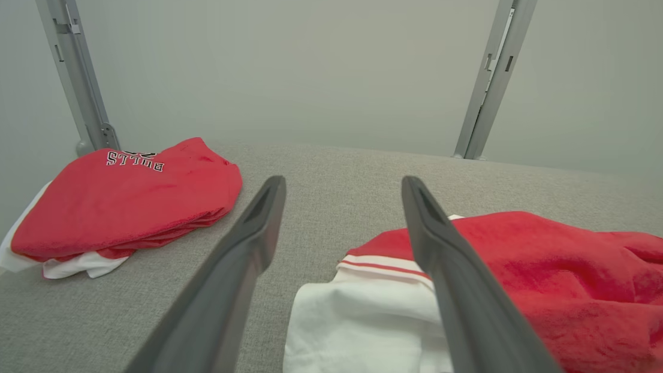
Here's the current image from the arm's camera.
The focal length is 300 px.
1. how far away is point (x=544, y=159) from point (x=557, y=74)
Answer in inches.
8.9
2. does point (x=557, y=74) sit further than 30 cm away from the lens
Yep.
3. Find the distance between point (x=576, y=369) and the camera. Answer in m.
0.184
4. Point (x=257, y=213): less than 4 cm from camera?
Nope.
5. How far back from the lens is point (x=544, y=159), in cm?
76.7
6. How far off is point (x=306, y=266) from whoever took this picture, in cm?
26.1
